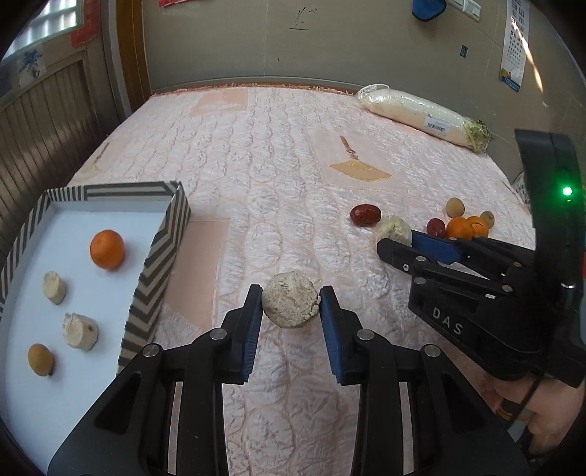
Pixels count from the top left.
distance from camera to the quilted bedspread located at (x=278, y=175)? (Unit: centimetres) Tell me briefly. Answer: Roughly 22.8 cm.
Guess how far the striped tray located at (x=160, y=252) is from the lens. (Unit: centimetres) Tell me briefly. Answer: Around 13.3 cm.
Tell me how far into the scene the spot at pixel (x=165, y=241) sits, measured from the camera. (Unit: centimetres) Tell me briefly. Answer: About 13.9 cm from the camera.
